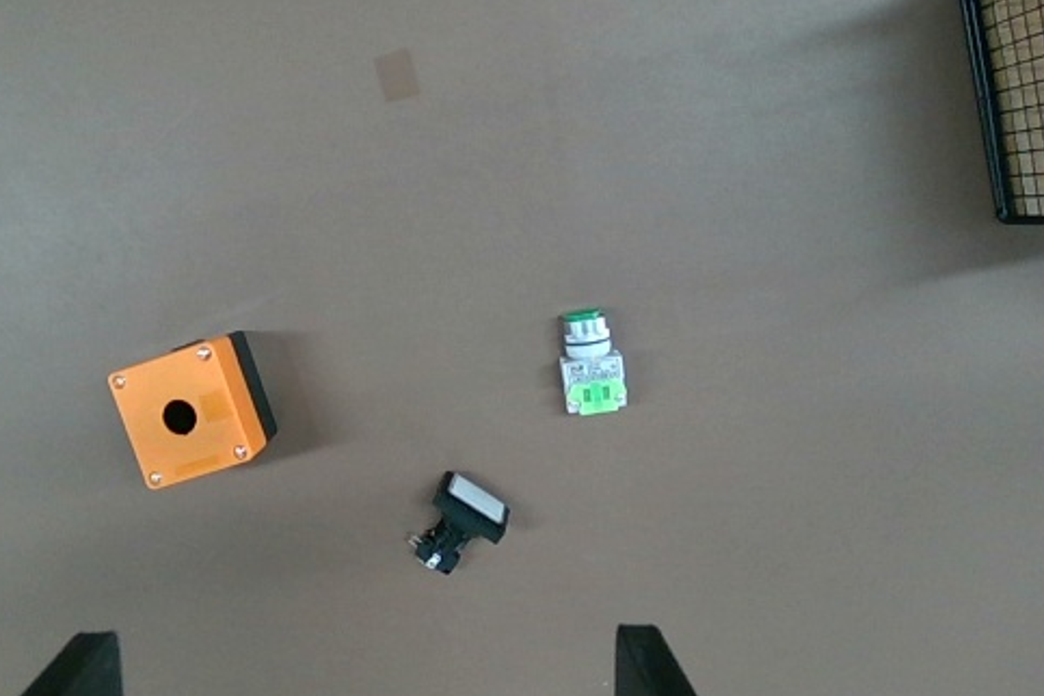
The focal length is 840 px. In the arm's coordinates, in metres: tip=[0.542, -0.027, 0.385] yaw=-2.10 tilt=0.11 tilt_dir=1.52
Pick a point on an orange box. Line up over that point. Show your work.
Orange box: at (195, 409)
Spot straight below the gripper: (467, 344)
Error right in the picture ≈ -0.160 m
Error up in the picture ≈ -0.028 m
Picture right, in the arm's axes = (cos(yaw), sin(yaw)) = (cos(-2.10), sin(-2.10)) = (-0.505, -0.863)
Picture up, in the arm's axes = (-sin(yaw), cos(yaw)) = (0.863, -0.505)
Move = error right × picture right + error up × picture up = -0.160 × (-0.505, -0.863) + (-0.028) × (0.863, -0.505) = (0.057, 0.152) m
Goal = tip + move = (0.542, -0.027) + (0.057, 0.152) = (0.599, 0.125) m
Length of the move = √(0.057² + 0.152²) = 0.162 m
Lined up before moving (within 0.02 m)? 0.162 ≥ 0.02, so no
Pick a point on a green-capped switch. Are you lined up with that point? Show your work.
Green-capped switch: at (595, 370)
Spot straight below the gripper: (467, 344)
Error right in the picture ≈ 0.081 m
Error up in the picture ≈ -0.013 m
Picture right, in the arm's axes = (cos(yaw), sin(yaw)) = (cos(-2.10), sin(-2.10)) = (-0.505, -0.863)
Picture up, in the arm's axes = (-sin(yaw), cos(yaw)) = (0.863, -0.505)
Move = error right × picture right + error up × picture up = 0.081 × (-0.505, -0.863) + (-0.013) × (0.863, -0.505) = (-0.052, -0.063) m
Goal = tip + move = (0.542, -0.027) + (-0.052, -0.063) = (0.490, -0.090) m
Length of the move = √((-0.052)² + (-0.063)²) = 0.082 m
Lined up (within 0.02 m)? 0.082 ≥ 0.02, so no
